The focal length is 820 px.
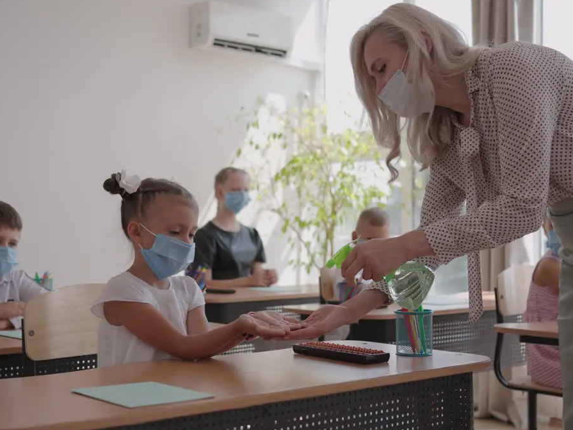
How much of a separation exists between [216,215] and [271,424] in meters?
3.90

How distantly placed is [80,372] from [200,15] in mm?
4424

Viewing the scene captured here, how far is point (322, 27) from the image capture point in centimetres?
664

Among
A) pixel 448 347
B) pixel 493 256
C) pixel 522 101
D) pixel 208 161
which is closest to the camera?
pixel 522 101

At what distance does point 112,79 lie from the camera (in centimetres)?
542

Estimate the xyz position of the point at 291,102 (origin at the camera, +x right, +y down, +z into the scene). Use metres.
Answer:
(0.04, -0.90, 6.49)

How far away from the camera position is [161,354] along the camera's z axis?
6.86 feet

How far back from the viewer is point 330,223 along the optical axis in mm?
5919

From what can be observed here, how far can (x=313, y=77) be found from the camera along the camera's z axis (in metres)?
6.65

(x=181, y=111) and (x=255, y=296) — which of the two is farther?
(x=181, y=111)

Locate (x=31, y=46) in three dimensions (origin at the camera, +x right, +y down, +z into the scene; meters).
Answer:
(-1.58, -1.04, 5.04)

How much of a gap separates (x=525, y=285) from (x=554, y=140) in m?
2.39

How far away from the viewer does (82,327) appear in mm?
2552

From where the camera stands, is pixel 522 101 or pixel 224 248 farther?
pixel 224 248

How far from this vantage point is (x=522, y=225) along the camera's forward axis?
5.32 ft

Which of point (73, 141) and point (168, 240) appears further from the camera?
point (73, 141)

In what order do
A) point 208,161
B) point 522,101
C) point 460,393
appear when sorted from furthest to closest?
1. point 208,161
2. point 460,393
3. point 522,101

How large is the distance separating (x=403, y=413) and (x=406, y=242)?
447 mm

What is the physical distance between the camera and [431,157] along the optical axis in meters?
1.93

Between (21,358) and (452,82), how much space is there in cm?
171

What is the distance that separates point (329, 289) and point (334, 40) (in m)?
3.29

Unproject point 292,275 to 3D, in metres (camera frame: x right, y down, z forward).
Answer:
(0.05, 0.49, 6.57)

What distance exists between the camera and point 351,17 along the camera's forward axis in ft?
21.4
